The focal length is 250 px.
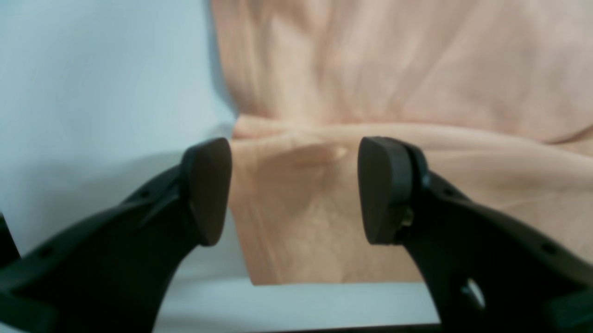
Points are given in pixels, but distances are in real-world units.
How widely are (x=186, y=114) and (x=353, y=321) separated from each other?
196mm

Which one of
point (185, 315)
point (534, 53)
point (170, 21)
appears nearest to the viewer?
point (534, 53)

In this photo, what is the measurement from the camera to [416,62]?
5.42 inches

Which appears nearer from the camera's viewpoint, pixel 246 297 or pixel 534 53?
pixel 534 53

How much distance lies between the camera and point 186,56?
17.0cm

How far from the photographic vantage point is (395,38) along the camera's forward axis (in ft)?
0.452

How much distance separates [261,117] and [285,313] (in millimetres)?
158

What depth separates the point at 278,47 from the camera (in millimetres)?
153

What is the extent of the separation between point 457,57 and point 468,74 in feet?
0.034

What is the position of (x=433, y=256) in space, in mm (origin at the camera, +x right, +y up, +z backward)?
(40, -26, -76)

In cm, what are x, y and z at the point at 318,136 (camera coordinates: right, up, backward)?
(1.1, 2.1, -15.9)

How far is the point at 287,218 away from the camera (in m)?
0.181

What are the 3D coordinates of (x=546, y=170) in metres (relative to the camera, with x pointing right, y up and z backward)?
(0.131, -0.001, -0.132)

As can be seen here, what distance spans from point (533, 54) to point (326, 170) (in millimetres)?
122

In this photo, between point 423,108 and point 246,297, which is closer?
point 423,108

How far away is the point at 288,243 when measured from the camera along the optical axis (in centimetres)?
18.4

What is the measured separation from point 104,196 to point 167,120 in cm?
10.1

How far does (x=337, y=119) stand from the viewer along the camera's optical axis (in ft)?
0.515

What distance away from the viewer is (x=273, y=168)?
17.3 centimetres

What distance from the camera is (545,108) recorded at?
12.7cm

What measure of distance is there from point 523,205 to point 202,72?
0.214m

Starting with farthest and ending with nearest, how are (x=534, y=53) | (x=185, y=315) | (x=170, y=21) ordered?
(x=185, y=315) → (x=170, y=21) → (x=534, y=53)

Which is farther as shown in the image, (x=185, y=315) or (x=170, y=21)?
(x=185, y=315)
